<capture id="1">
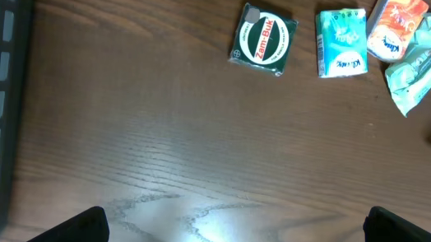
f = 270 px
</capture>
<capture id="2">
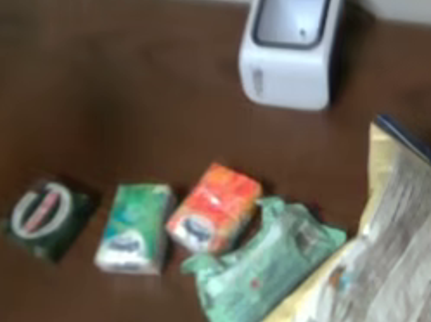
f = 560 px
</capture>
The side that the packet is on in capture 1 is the right.
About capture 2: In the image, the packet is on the left.
